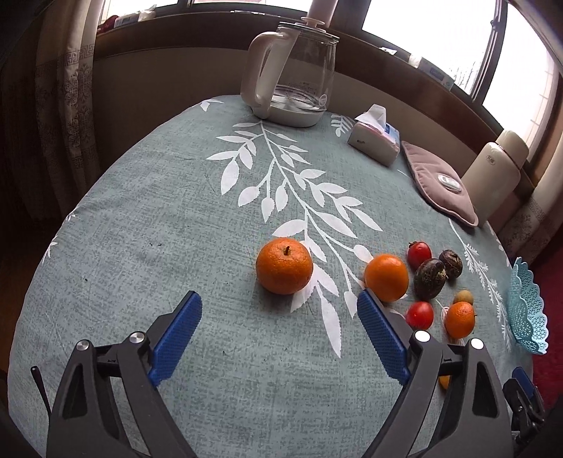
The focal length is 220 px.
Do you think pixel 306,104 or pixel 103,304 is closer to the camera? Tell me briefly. Pixel 103,304, by the look of it.
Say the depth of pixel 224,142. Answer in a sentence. That's 0.247 meters.
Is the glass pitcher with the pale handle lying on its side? No, it is upright.
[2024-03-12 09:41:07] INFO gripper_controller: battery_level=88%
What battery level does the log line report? 88%
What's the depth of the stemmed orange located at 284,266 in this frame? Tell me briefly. Somewhere near 0.135 meters.
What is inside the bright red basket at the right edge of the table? The basket at the right edge is light turquoise rather than red, and its contents are not clearly visible.
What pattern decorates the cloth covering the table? The cloth is decorated with white leafy branches.
